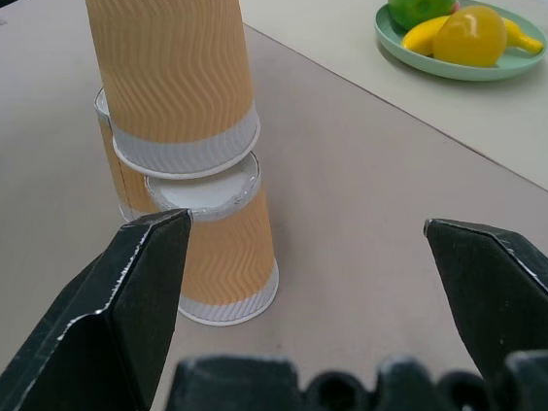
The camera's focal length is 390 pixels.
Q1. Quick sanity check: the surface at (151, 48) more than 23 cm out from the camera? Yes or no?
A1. No

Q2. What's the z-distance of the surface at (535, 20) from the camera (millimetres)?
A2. 500 mm

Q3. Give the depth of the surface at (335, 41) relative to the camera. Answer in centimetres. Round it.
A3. 46 cm

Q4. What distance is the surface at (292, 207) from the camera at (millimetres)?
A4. 274 mm

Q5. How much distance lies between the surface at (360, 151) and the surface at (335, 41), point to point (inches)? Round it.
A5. 8 in

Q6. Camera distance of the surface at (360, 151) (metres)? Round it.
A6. 0.32 m

